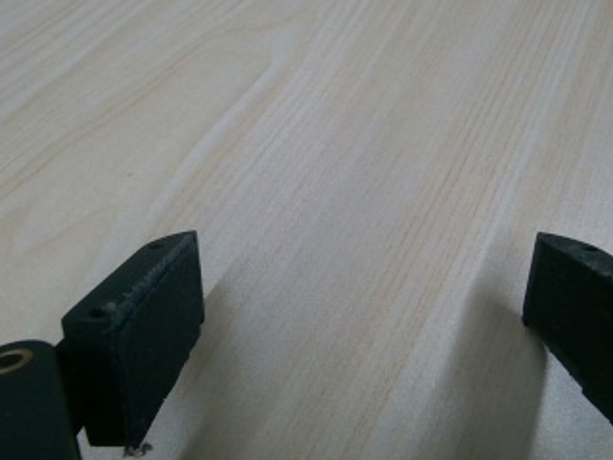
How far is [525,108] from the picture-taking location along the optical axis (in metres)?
0.13

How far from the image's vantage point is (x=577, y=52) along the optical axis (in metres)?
0.15

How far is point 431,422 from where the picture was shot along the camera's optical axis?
92 mm

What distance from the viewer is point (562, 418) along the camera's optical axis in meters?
0.09

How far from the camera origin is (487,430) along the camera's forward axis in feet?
0.30

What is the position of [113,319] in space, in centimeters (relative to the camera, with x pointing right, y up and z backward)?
(-2.8, -1.3, -6.2)

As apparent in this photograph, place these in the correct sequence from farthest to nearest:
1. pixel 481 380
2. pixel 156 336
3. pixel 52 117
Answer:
pixel 52 117
pixel 481 380
pixel 156 336

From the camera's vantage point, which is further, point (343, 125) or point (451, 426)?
point (343, 125)

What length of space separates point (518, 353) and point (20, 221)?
0.451ft

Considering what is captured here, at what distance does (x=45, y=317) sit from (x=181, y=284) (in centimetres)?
5.0

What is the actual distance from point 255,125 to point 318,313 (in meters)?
0.07

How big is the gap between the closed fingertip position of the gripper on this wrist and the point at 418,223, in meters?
0.02

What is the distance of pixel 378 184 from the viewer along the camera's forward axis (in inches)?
4.80

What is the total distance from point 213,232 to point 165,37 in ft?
0.28

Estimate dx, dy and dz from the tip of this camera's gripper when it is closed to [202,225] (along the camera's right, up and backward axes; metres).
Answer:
(-0.044, 0.009, -0.005)

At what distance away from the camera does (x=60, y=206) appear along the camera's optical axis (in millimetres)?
122

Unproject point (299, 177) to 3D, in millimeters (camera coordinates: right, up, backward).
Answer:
(-2, 16, -124)

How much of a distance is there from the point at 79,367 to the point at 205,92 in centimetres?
10.3

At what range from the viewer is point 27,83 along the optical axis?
5.78 inches

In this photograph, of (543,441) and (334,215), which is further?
(334,215)

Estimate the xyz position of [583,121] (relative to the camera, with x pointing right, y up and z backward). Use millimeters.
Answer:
(90, 35, -130)

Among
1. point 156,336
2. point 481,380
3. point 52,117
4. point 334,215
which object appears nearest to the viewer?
point 156,336

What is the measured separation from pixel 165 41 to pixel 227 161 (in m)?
0.06

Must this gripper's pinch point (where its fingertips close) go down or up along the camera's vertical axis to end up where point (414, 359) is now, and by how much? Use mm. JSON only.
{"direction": "down", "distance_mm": 23}

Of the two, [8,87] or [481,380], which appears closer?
[481,380]

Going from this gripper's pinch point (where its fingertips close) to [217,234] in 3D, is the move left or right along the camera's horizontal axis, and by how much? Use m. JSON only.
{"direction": "left", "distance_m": 0.040}

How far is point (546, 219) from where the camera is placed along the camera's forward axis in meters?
0.11
